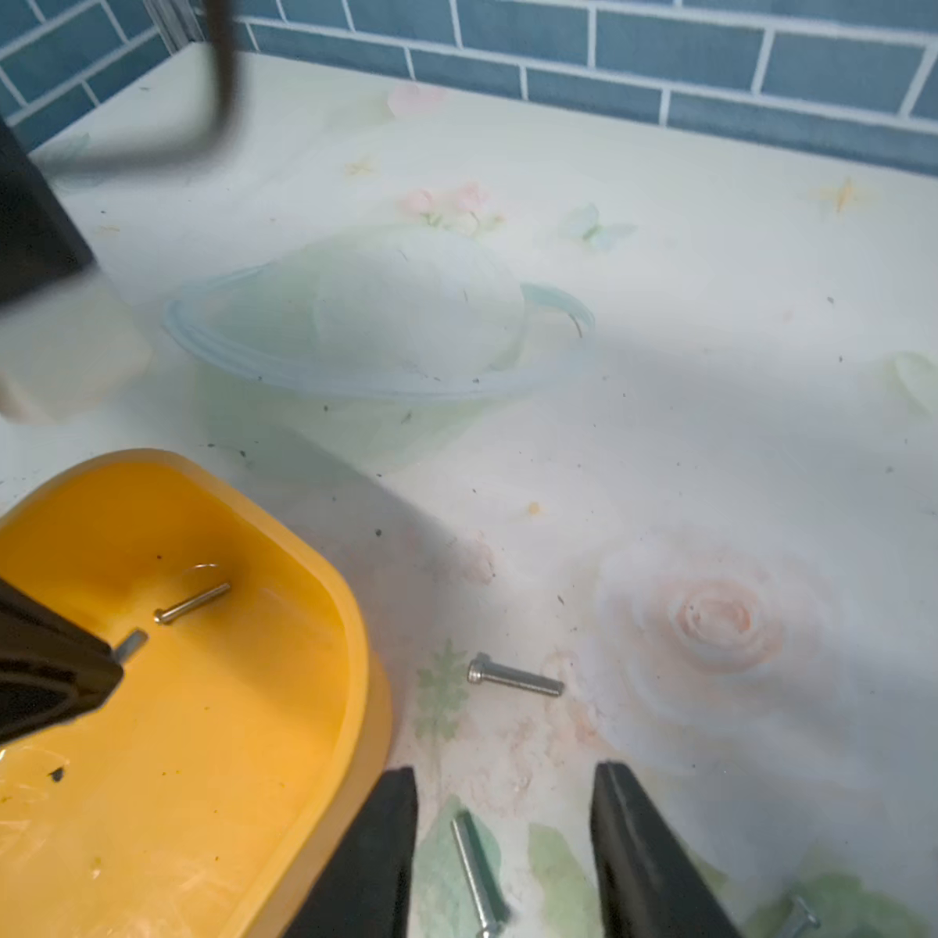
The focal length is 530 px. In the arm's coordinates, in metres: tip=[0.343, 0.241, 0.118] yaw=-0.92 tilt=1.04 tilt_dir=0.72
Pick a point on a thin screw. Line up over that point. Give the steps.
Thin screw: at (198, 600)
Spot straight below the gripper: (532, 819)
Gap right in the picture ~ -0.148 m
Gap up in the picture ~ 0.079 m
Picture right, in the arm's axes = (cos(yaw), sin(yaw)) = (cos(-0.92), sin(-0.92)) = (0.606, -0.796)
Picture up, in the arm's axes = (-sin(yaw), cos(yaw)) = (0.796, 0.606)
Move = gap right * picture right + gap up * picture up = -0.148 * (0.606, -0.796) + 0.079 * (0.796, 0.606) = (-0.027, 0.166) m
New position = tip + move = (0.343, 0.241) + (-0.027, 0.166) = (0.316, 0.407) m
Length of the move = sqrt((-0.027)**2 + 0.166**2) = 0.168 m
Lined up to begin with (within 0.02 m)? 0.168 >= 0.02, so no
